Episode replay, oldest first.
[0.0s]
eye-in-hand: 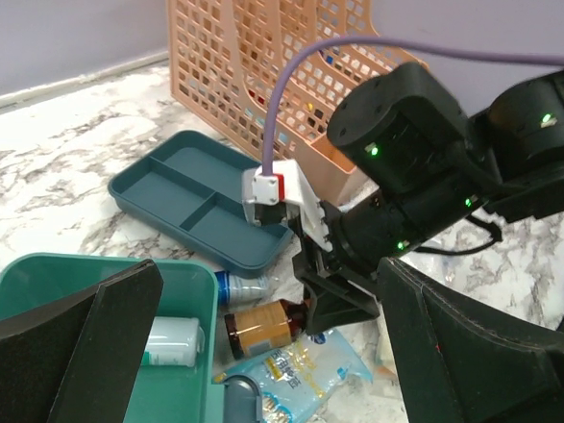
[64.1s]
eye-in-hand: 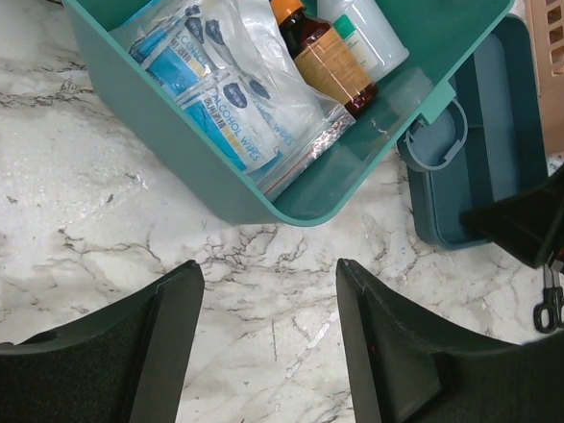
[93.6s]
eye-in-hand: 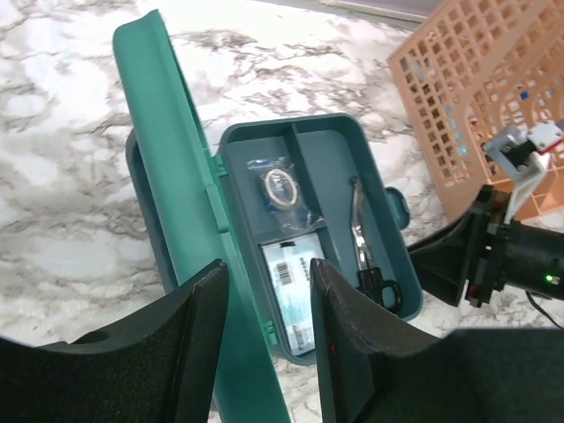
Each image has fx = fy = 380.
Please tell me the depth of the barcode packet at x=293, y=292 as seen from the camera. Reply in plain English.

That's 13.0 inches.

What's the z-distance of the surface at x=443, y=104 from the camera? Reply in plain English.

Close to 21.6 inches.

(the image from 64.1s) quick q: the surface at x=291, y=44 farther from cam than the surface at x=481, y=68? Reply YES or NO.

NO.

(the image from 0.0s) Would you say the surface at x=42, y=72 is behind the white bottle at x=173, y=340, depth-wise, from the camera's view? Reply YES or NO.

YES.

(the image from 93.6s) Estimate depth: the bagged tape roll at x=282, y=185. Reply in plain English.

About 13.8 inches.

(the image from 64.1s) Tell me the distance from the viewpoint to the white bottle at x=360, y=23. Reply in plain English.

Approximately 11.0 inches.

